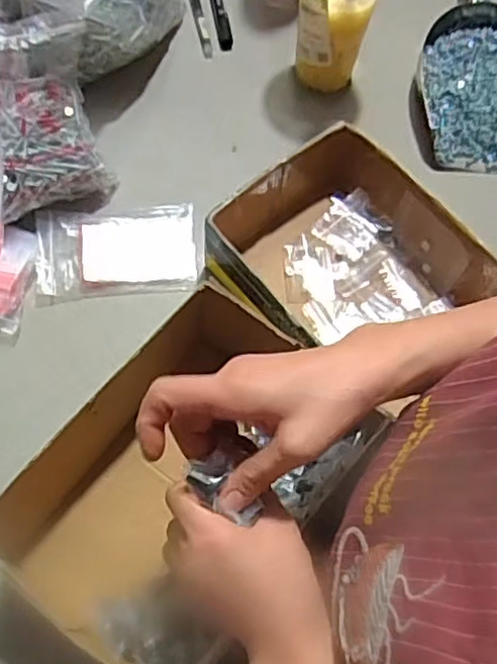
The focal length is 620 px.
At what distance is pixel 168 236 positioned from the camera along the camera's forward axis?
2.128ft

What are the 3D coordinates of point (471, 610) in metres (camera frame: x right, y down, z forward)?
(0.095, 0.121, 0.251)

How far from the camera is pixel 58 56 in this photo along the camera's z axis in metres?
0.668

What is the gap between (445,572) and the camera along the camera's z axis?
11.09 inches

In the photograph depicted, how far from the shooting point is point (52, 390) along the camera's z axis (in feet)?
1.880

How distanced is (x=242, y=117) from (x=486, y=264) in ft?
1.017

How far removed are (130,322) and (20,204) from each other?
150 mm

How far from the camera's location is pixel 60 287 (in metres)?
0.619

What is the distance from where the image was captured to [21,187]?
2.014 feet

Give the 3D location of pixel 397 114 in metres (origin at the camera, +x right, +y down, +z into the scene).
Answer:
(0.166, -0.231, 0.783)

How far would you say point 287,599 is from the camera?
33.8 centimetres

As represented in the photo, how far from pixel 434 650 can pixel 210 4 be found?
0.739m

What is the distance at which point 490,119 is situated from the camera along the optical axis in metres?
0.717

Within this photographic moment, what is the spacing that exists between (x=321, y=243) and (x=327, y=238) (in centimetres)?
1.1

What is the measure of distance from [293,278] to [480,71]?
12.17 inches

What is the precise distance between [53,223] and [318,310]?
27.5cm

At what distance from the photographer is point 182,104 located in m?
0.730

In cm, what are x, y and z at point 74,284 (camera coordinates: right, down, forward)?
(-17.0, -3.8, 61.8)
